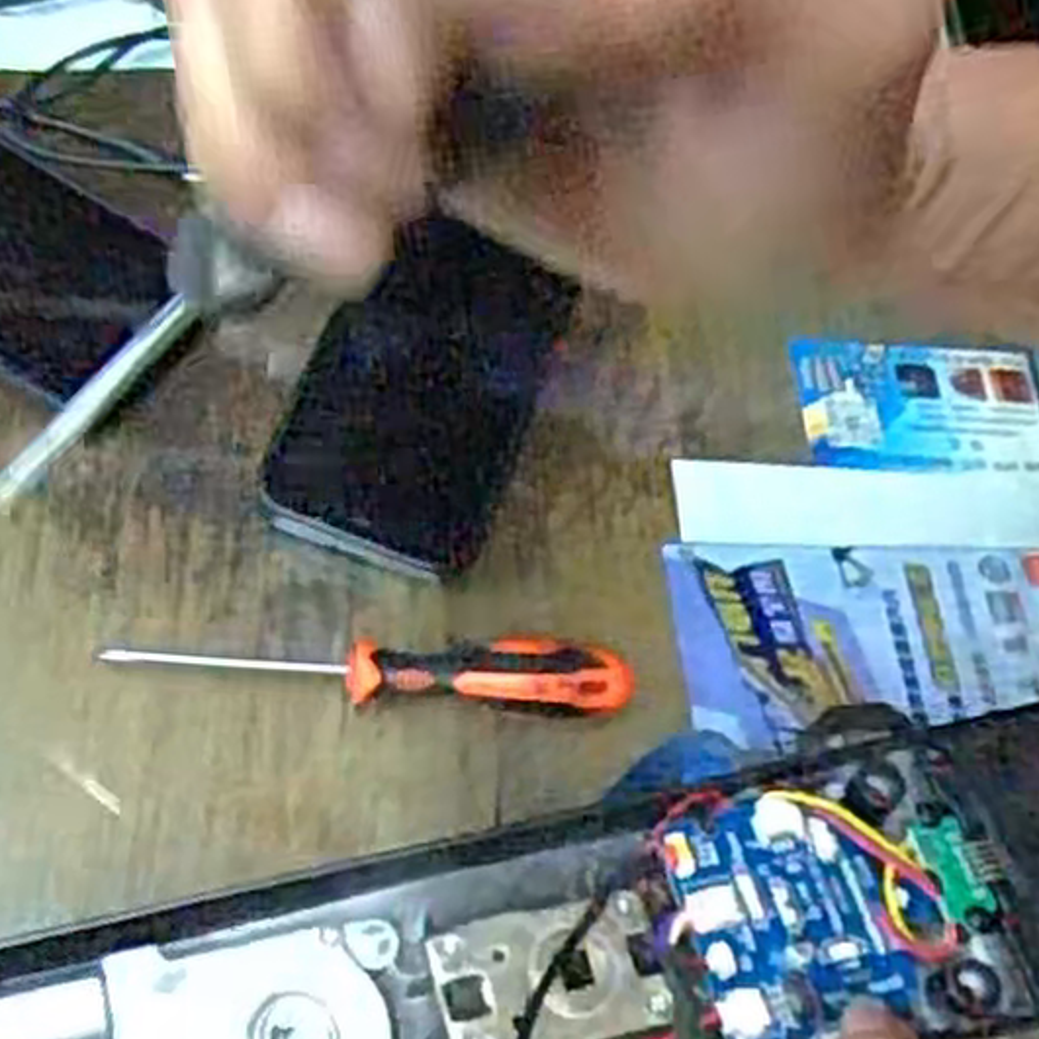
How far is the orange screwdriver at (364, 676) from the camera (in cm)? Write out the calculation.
Edges: (108, 666), (631, 666)
Real size parallel to the image plane ~ 15.6 cm
Size in pixels = 631 - 108 = 523 px
Focal length ~ 1430 px
Depth = focal length * real size / size in pixels = 1430 * 15.6 / 523 = 42.7 cm
